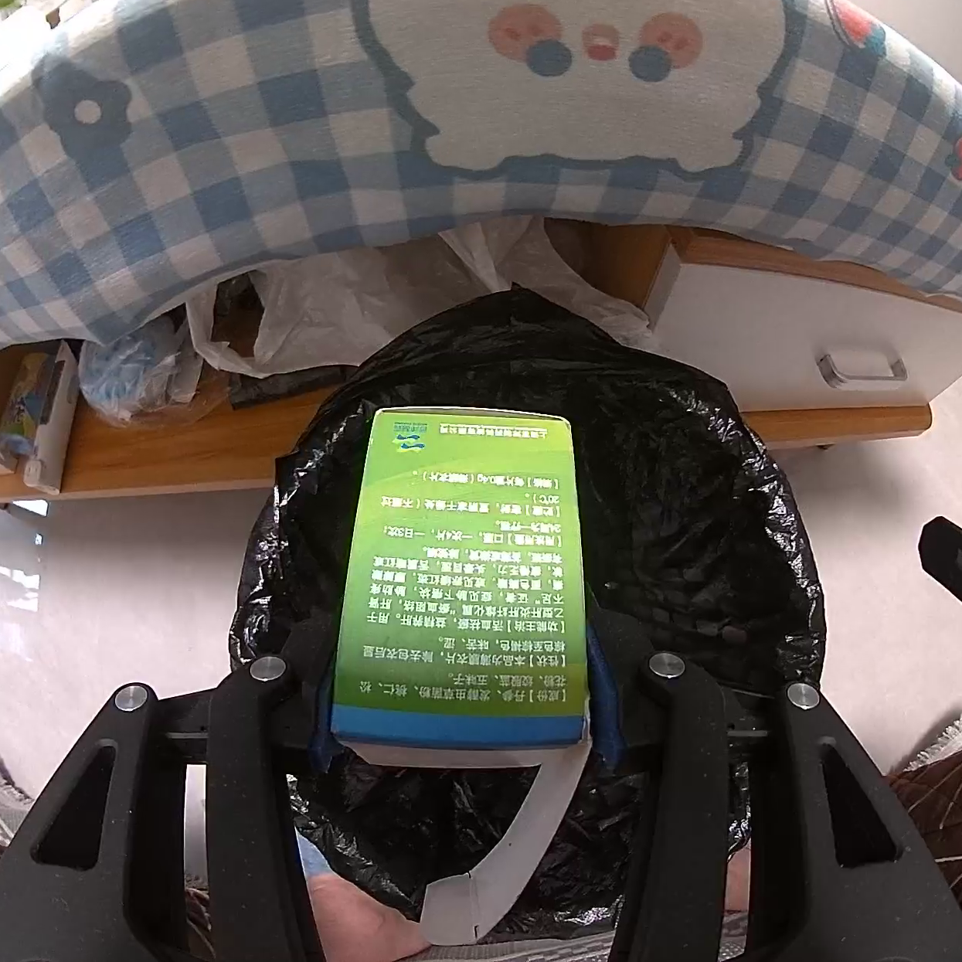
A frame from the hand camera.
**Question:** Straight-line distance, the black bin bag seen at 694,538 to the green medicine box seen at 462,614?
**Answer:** roughly 0.223 m

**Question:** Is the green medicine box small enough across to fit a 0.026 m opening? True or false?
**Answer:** false

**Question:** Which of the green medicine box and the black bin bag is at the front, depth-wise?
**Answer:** the green medicine box

